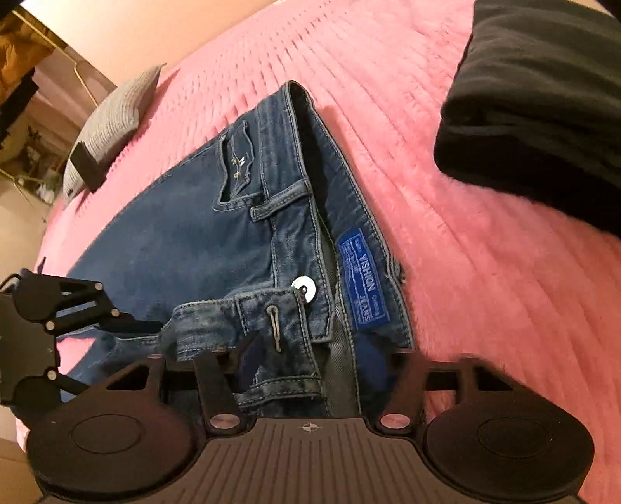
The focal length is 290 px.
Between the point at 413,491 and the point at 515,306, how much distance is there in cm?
13.7

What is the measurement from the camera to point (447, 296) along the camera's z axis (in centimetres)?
15.1

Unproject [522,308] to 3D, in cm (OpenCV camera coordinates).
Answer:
(12.1, 2.6, 12.5)

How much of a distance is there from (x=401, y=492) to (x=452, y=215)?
0.546 feet

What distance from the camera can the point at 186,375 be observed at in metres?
0.08

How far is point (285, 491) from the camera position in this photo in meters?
0.04

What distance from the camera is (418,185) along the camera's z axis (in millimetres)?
183

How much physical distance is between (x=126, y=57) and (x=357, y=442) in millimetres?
1404

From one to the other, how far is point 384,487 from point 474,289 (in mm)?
140

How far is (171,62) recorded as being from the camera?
35.09 inches

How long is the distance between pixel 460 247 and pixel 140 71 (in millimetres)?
1355

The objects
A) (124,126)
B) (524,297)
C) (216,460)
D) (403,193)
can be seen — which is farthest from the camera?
(124,126)

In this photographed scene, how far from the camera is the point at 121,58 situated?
784 millimetres

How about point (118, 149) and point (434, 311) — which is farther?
point (118, 149)

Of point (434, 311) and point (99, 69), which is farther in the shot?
point (99, 69)

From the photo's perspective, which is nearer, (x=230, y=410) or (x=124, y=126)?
(x=230, y=410)

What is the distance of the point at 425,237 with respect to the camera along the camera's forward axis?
0.17m

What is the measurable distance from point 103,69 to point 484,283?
4.793ft

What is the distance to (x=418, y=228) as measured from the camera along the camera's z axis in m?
0.17

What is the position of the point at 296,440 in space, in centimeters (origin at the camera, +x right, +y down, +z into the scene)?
(-0.2, 3.7, 5.1)

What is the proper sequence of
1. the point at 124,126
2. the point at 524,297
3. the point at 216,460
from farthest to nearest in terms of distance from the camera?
the point at 124,126, the point at 524,297, the point at 216,460

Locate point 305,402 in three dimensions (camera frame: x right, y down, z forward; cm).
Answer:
(0.0, 6.9, 12.7)

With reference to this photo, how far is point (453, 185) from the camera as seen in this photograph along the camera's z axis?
16.9 cm
